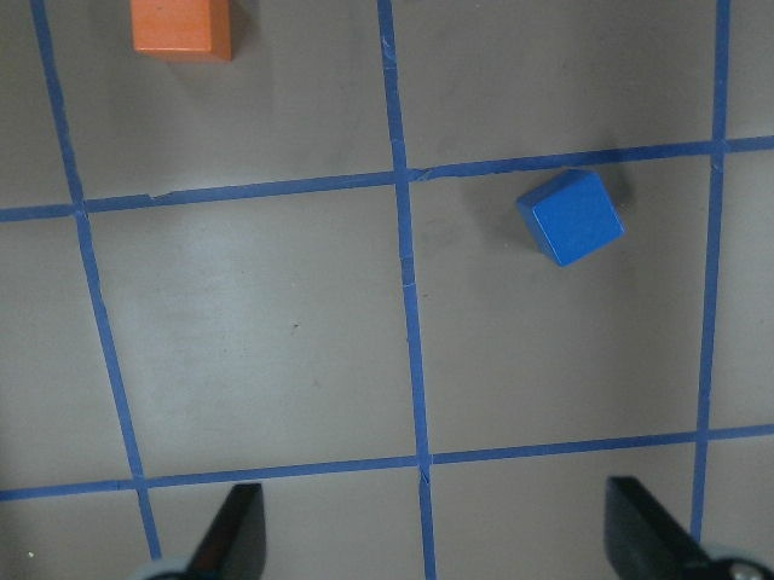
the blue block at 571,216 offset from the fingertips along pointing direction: 229 millimeters
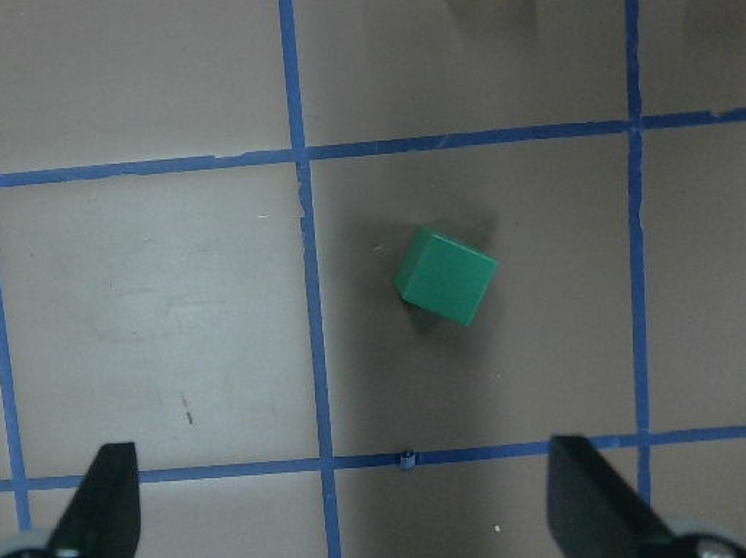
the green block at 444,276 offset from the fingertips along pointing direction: 288 millimeters
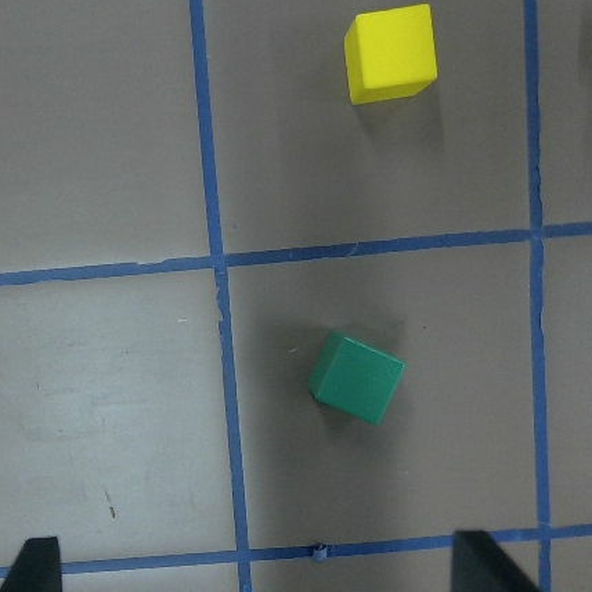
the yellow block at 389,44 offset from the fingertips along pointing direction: 292 millimeters
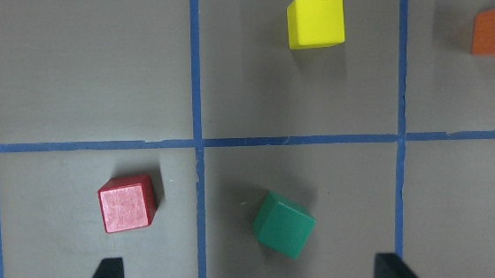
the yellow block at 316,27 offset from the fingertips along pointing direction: 281 millimeters
